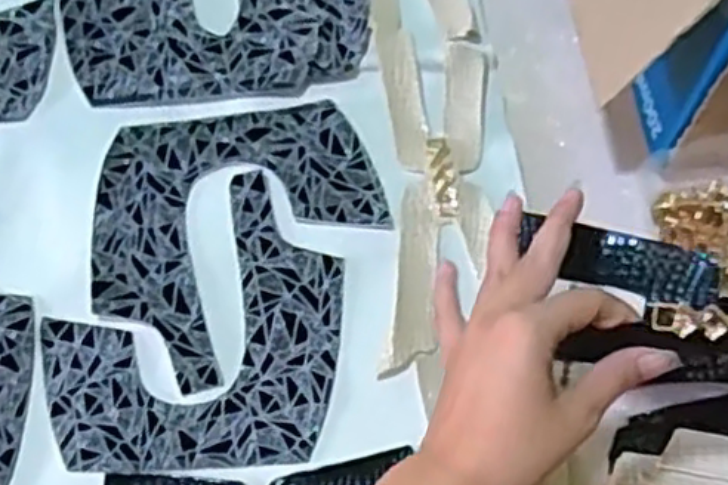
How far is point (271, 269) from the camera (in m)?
0.57
